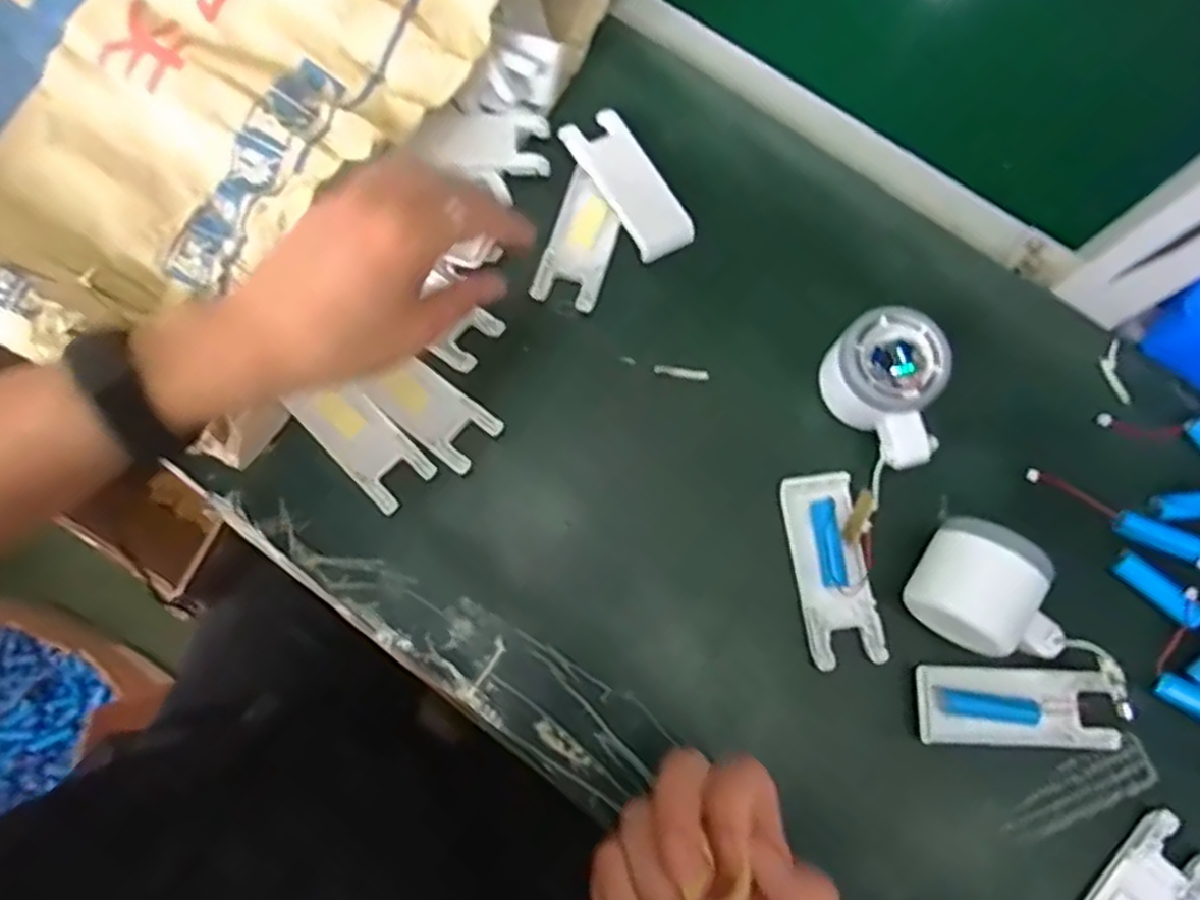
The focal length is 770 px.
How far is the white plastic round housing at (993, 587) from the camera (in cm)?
40.6
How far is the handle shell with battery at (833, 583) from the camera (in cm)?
42.6
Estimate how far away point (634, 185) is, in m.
0.47
